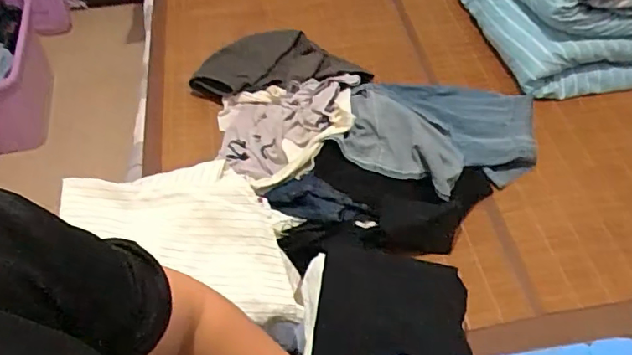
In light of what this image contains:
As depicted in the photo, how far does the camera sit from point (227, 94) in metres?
1.372

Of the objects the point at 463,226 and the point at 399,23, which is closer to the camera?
the point at 463,226

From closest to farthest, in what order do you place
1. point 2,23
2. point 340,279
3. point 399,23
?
point 340,279 → point 399,23 → point 2,23

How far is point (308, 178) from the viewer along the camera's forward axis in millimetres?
1099

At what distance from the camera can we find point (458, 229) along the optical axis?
113.2 centimetres

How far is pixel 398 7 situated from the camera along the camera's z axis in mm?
1696

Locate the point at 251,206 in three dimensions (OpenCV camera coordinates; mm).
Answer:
(-92, 42, 767)

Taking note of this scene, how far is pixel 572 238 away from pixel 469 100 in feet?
1.482

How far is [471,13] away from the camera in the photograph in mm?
1603

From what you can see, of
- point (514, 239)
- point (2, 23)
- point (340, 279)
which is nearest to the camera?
point (340, 279)

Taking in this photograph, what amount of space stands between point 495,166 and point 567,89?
1.181 ft

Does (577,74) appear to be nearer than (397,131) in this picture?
No

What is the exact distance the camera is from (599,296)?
1034mm

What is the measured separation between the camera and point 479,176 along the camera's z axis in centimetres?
121.6

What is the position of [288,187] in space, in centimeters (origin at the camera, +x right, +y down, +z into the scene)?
(-5.7, 2.0, 111.6)

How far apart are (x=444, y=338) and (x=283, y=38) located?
36.64 inches

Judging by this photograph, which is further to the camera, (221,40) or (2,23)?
(2,23)

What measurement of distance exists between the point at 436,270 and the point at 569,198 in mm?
442

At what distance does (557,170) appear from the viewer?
4.106 ft

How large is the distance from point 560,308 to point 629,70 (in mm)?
736

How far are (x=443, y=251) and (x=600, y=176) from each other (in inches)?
17.13

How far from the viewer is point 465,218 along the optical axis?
114.8cm

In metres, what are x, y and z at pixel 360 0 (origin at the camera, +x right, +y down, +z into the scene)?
(0.142, -0.574, 1.731)
